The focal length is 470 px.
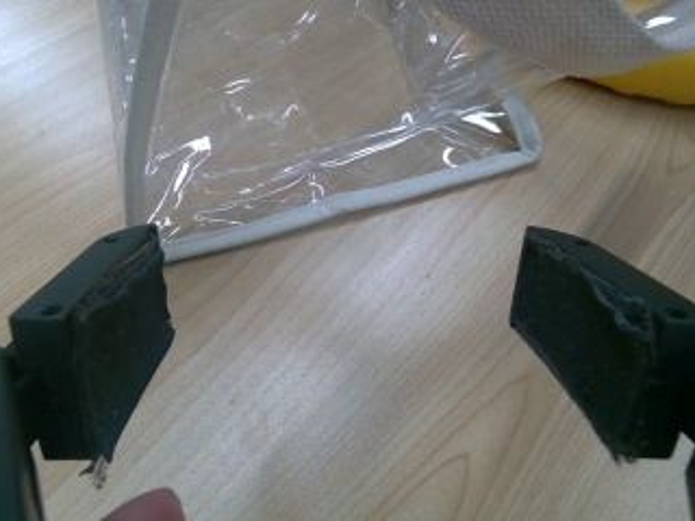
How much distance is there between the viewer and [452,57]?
0.931ft

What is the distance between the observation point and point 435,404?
0.178 m

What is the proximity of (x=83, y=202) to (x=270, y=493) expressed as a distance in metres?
0.163

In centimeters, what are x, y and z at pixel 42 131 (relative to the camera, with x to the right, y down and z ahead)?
(-17.0, -7.2, 24.8)

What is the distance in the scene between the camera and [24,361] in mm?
67

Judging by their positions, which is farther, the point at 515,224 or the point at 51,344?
the point at 515,224

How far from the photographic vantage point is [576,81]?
0.928ft

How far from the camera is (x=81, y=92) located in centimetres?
26.7

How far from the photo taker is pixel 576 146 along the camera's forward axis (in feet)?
0.833

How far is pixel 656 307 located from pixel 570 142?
0.204m

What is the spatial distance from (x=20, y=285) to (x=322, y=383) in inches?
5.52

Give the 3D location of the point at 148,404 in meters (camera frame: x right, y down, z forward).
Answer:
(-0.075, 0.055, 0.172)

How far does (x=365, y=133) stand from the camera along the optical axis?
9.96 inches

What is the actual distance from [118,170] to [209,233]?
0.069 m

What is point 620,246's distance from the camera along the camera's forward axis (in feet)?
0.723

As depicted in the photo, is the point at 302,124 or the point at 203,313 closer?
the point at 203,313

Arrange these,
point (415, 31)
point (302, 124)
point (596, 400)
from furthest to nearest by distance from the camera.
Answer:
point (415, 31) > point (302, 124) > point (596, 400)

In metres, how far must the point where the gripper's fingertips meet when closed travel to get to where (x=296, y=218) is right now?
0.111

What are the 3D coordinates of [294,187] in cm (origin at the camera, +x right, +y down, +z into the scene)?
(-2.7, -3.6, 23.1)

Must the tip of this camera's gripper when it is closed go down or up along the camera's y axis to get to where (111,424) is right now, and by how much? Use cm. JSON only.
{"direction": "down", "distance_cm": 3.3}

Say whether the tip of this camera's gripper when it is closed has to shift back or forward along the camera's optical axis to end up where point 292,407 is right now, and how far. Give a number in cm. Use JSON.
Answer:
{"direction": "forward", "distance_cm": 6.7}

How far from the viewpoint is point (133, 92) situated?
141mm

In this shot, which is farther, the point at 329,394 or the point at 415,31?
the point at 415,31

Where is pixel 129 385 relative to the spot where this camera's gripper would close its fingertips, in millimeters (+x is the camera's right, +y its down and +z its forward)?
(-37, 28, -23)

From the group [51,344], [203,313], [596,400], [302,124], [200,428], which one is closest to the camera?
[51,344]

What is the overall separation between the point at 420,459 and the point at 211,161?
16.9 centimetres
